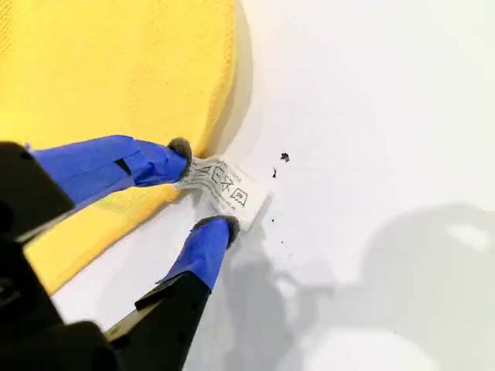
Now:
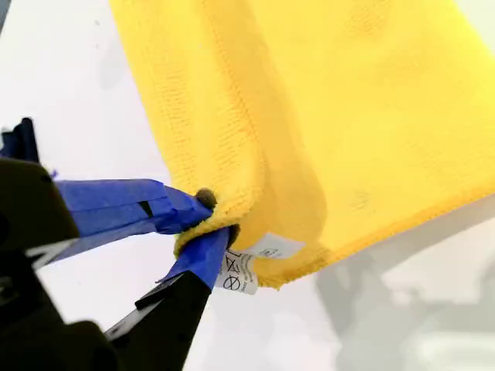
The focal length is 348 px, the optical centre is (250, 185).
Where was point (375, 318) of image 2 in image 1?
out of view
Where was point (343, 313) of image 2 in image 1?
out of view
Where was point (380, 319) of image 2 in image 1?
out of view
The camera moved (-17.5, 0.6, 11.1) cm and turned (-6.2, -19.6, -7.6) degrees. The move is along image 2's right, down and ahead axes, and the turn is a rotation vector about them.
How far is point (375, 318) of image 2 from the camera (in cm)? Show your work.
In image 1: out of view, so can't triangulate
Depth by eye ≈ 20.1 cm
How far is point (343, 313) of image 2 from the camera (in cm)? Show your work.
In image 1: out of view, so can't triangulate
Depth by eye ≈ 20.9 cm
